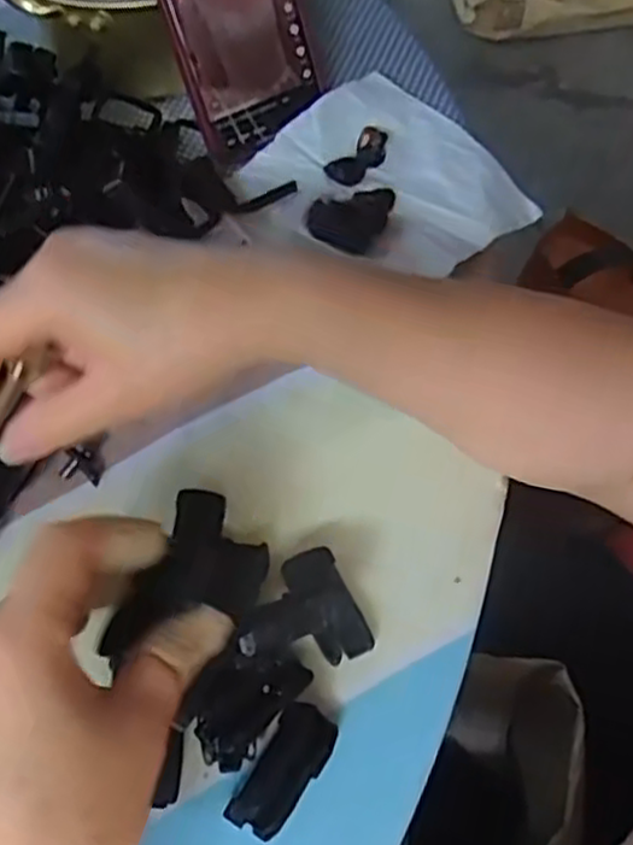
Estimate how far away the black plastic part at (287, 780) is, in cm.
29.5
